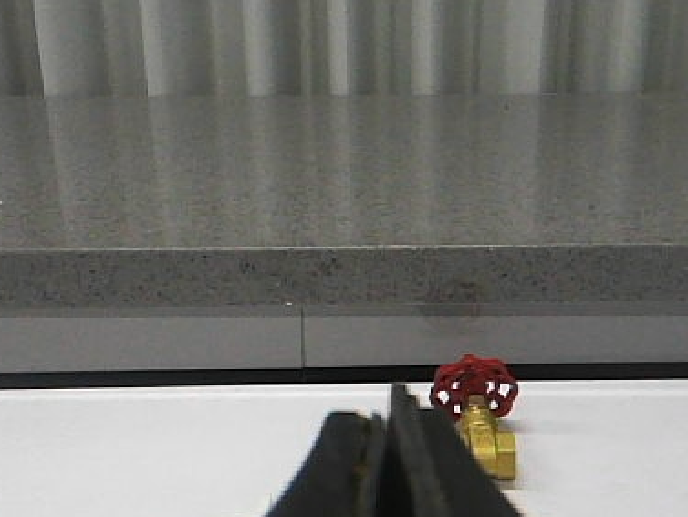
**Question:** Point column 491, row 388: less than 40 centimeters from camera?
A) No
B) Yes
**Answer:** A)

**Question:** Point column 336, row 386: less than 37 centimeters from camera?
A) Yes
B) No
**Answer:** B)

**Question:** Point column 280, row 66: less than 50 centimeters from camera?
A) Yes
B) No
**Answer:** B)

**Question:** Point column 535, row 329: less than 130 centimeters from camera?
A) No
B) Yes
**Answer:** B)

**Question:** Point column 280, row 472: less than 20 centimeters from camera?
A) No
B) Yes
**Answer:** A)

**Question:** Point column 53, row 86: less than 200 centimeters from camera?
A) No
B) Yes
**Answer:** B)

